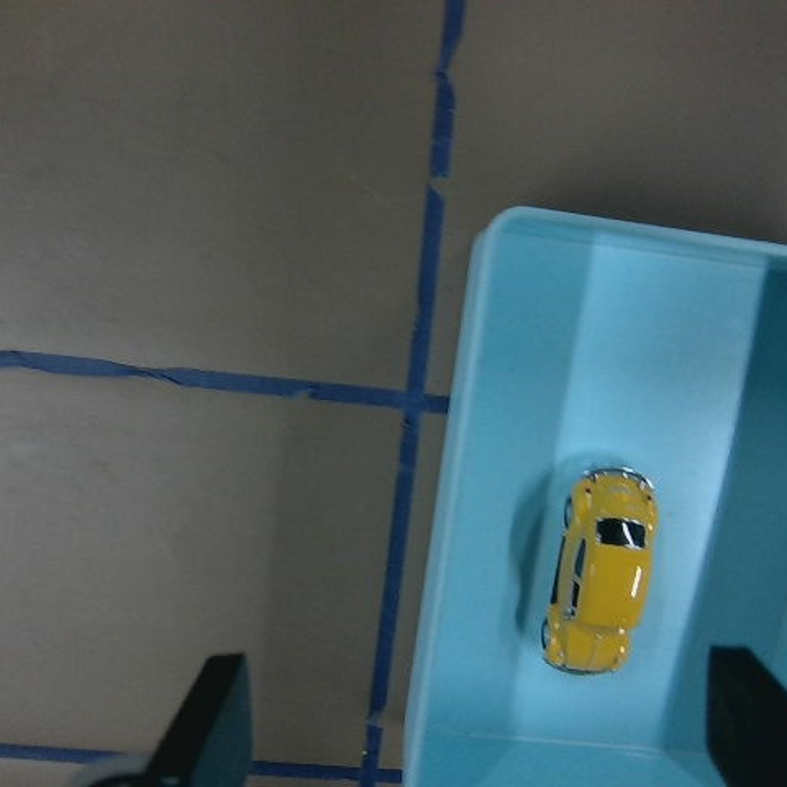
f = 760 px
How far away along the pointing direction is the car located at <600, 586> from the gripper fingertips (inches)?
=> approximately 9.2 inches
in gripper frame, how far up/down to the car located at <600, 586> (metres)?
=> 0.069 metres down
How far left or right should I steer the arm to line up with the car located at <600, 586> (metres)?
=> 0.084 metres right
